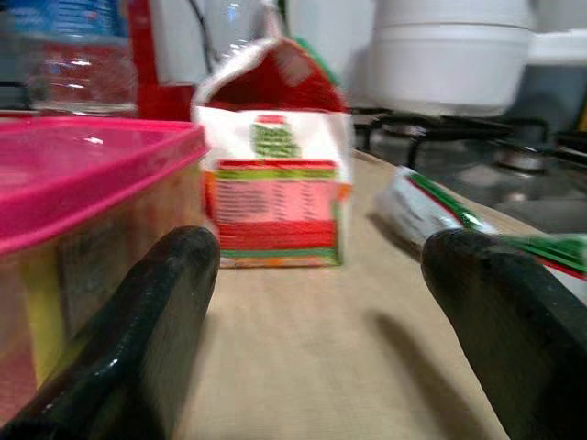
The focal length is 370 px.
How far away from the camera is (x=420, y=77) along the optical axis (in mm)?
414

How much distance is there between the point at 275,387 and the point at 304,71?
0.114 m

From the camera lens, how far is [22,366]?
0.230 feet

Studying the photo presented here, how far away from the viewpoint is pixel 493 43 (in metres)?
0.389

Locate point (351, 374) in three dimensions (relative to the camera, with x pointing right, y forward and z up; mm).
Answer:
(18, 112, -49)

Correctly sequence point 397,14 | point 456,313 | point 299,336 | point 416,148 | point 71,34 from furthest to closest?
1. point 397,14
2. point 416,148
3. point 71,34
4. point 299,336
5. point 456,313

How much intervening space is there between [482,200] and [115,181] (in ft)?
0.828

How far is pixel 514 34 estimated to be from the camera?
39.1 cm

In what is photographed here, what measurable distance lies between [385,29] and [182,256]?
0.445 meters

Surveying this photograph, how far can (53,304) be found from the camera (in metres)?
0.068

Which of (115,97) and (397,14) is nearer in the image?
(115,97)

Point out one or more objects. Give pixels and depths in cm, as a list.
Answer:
- small carton (276, 179): 14.9 cm

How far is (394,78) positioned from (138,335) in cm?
44.3

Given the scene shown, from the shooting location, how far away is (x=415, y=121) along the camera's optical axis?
1.474ft

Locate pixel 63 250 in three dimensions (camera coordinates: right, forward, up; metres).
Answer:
(-0.043, 0.069, -0.007)

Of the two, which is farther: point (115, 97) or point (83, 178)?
point (115, 97)

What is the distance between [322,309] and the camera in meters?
0.143

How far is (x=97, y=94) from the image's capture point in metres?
0.228
